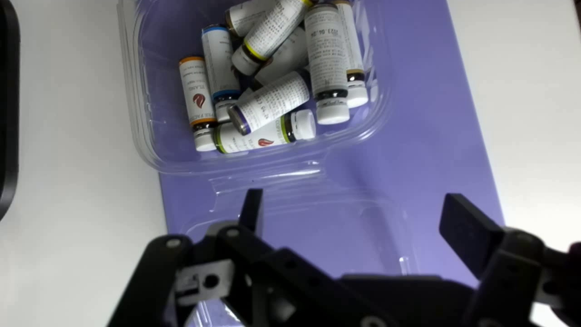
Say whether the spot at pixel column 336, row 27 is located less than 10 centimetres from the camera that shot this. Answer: no
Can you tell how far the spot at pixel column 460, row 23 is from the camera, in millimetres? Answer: 242 millimetres
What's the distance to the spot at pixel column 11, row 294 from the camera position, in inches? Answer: 14.2 inches
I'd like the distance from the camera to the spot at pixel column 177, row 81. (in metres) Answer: 0.306 metres
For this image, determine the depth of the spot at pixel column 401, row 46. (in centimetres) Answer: 25.2 centimetres
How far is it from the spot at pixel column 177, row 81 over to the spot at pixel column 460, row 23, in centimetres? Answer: 23.8 centimetres
